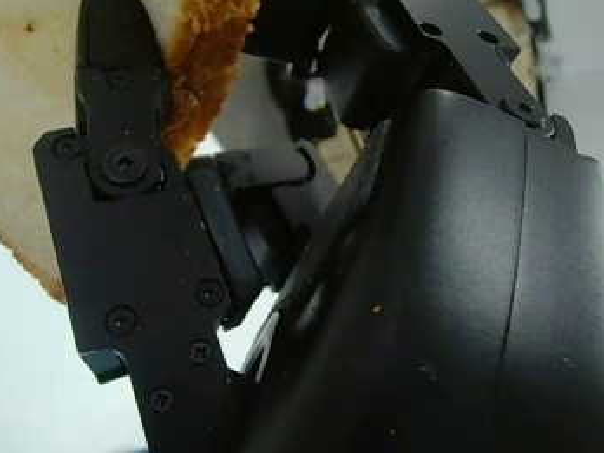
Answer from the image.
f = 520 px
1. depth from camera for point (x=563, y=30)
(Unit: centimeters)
337.8 cm
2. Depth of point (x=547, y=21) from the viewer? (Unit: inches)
131.0 in
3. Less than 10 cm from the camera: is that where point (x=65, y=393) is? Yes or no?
No
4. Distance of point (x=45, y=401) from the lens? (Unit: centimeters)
30.2 cm
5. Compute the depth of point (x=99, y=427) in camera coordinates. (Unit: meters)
0.340 m
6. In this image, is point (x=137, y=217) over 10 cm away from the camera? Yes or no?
No
